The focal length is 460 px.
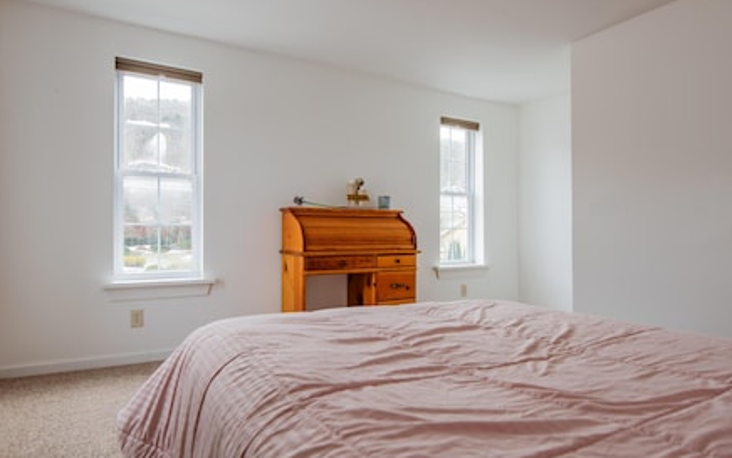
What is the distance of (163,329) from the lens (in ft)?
11.0

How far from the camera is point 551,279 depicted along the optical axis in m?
4.91

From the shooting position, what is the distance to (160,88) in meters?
3.48

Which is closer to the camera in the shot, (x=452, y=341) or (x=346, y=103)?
(x=452, y=341)

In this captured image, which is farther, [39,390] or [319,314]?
[39,390]

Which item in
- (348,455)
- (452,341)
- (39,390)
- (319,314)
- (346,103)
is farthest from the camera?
(346,103)

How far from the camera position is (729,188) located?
267cm

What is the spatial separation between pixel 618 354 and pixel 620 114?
2.62 metres

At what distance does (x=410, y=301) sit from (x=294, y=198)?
1.31 m

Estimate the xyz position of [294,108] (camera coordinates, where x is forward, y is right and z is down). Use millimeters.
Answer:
(3941, -607, -1028)

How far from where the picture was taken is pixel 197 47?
11.6 ft

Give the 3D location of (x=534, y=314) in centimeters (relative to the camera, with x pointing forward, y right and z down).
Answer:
(168, 63, 32)

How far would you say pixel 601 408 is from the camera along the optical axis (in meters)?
0.80

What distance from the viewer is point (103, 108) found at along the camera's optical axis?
127 inches

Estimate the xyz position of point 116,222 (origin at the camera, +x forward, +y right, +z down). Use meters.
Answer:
(3.32, -1.80, -0.04)

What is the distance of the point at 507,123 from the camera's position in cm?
528

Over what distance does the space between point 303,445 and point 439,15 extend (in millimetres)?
3145

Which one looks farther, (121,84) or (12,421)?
(121,84)

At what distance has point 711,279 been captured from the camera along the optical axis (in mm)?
2736

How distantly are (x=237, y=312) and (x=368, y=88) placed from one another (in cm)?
237

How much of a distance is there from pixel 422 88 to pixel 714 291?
3086 millimetres

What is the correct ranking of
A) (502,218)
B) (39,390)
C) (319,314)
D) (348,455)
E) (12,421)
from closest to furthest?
(348,455) → (319,314) → (12,421) → (39,390) → (502,218)

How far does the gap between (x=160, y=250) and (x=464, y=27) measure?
280 centimetres
